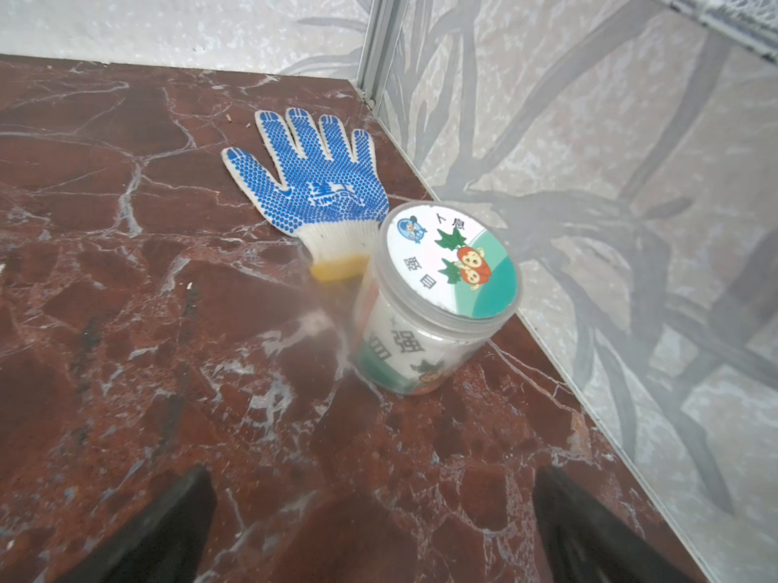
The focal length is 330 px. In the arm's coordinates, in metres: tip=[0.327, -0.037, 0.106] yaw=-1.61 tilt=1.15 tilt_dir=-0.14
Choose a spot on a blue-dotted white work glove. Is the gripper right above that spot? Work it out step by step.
Blue-dotted white work glove: pixel (325, 203)
Going straight down, the gripper lands at: (324, 522)
Offset right in the picture ≈ -0.019 m
Offset up in the picture ≈ 0.226 m
Picture right, in the arm's axes = (cos(yaw), sin(yaw)) = (cos(-1.61), sin(-1.61)) = (-0.039, -0.999)
Picture up, in the arm's axes = (-sin(yaw), cos(yaw)) = (0.999, -0.039)
Move = offset right × picture right + offset up × picture up = -0.019 × (-0.039, -0.999) + 0.226 × (0.999, -0.039) = (0.227, 0.010) m
New position = tip + move = (0.327, -0.037) + (0.227, 0.010) = (0.554, -0.027) m
Length of the move = √(0.227² + 0.010²) = 0.227 m
Lined up (within 0.02 m)? 0.227 ≥ 0.02, so no
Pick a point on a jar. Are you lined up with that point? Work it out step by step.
Jar: pixel (438, 296)
Going straight down, the gripper lands at: (324, 522)
Offset right in the picture ≈ 0.038 m
Offset up in the picture ≈ 0.078 m
Picture right, in the arm's axes = (cos(yaw), sin(yaw)) = (cos(-1.61), sin(-1.61)) = (-0.039, -0.999)
Picture up, in the arm's axes = (-sin(yaw), cos(yaw)) = (0.999, -0.039)
Move = offset right × picture right + offset up × picture up = 0.038 × (-0.039, -0.999) + 0.078 × (0.999, -0.039) = (0.076, -0.041) m
New position = tip + move = (0.327, -0.037) + (0.076, -0.041) = (0.403, -0.078) m
Length of the move = √(0.076² + (-0.041)²) = 0.086 m
Lined up (within 0.02 m)? 0.086 ≥ 0.02, so no
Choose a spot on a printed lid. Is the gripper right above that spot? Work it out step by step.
Printed lid: pixel (451, 260)
Going straight down, the gripper lands at: (324, 522)
Offset right in the picture ≈ 0.049 m
Offset up in the picture ≈ 0.103 m
Picture right, in the arm's axes = (cos(yaw), sin(yaw)) = (cos(-1.61), sin(-1.61)) = (-0.039, -0.999)
Picture up, in the arm's axes = (-sin(yaw), cos(yaw)) = (0.999, -0.039)
Move = offset right × picture right + offset up × picture up = 0.049 × (-0.039, -0.999) + 0.103 × (0.999, -0.039) = (0.101, -0.053) m
New position = tip + move = (0.327, -0.037) + (0.101, -0.053) = (0.428, -0.090) m
Length of the move = √(0.101² + (-0.053)²) = 0.114 m
Lined up (within 0.02 m)? 0.114 ≥ 0.02, so no
